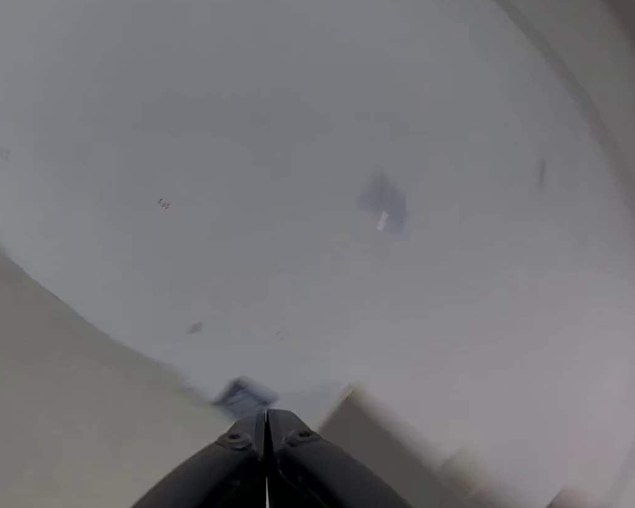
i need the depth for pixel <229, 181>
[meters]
About 1.19m.
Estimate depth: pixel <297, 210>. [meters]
About 1.27m.
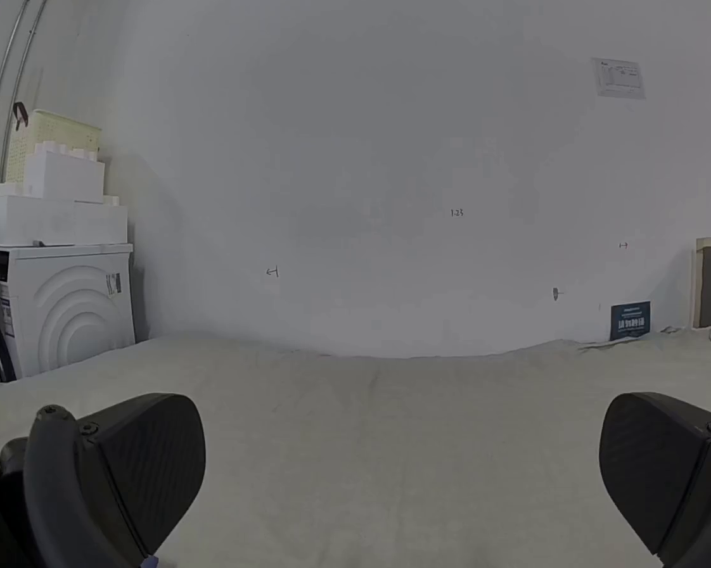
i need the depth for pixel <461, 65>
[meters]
About 1.05m.
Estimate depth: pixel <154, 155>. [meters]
About 1.34m.
